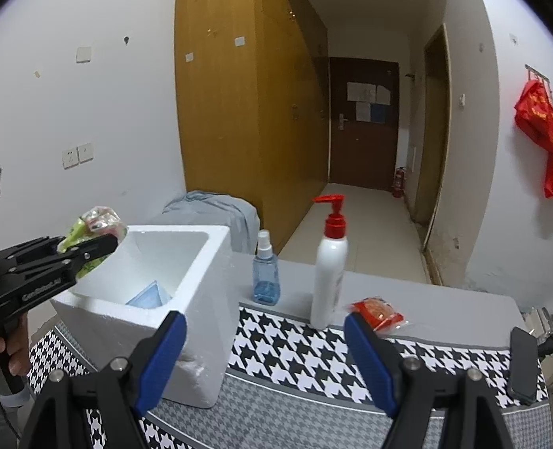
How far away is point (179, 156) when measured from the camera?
4.974 ft

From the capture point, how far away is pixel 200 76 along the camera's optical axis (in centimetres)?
124.7

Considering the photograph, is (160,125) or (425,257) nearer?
(160,125)

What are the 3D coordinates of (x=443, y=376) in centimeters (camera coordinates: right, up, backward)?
(6.1, -5.2, -5.8)

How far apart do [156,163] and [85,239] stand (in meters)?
1.34

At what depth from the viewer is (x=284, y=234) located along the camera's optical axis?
201.7 cm

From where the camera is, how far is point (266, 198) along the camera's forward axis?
5.041ft

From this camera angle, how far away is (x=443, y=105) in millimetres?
1826

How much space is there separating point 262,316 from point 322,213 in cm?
243.3

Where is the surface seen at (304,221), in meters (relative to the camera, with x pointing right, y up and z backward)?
(0.292, 0.035, -2.515)

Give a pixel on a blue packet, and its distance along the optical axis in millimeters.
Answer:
[148,294], 278 millimeters

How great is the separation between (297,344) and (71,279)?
0.30 m

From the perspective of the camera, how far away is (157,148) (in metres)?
1.31

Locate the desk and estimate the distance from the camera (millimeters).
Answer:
(401, 289), 412 millimeters

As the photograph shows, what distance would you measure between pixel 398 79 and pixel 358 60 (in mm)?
650

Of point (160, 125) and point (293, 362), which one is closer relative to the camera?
point (293, 362)

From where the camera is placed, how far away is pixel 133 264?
0.29 meters

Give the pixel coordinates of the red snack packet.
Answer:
(377, 310)

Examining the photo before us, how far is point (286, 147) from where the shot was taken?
69.73 inches

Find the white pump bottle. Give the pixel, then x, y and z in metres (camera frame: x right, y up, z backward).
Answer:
[329,273], at (0.068, -0.062, -0.298)

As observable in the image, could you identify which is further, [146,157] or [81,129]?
[146,157]
